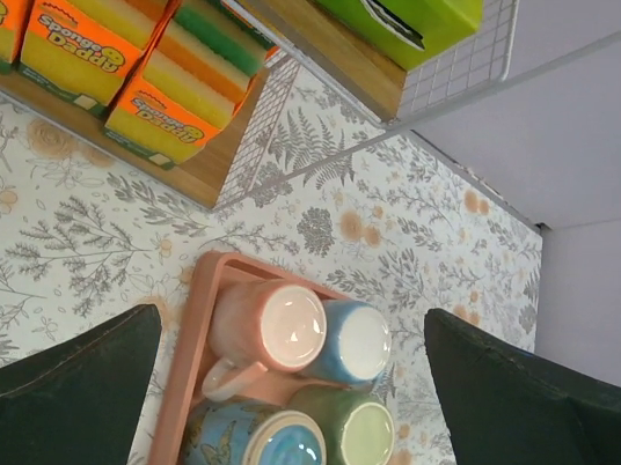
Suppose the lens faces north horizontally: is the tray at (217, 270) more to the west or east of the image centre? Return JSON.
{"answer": "west"}
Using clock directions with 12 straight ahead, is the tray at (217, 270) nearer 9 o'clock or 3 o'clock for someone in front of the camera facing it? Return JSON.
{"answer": "3 o'clock"}
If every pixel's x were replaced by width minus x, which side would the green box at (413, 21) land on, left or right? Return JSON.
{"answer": "left"}
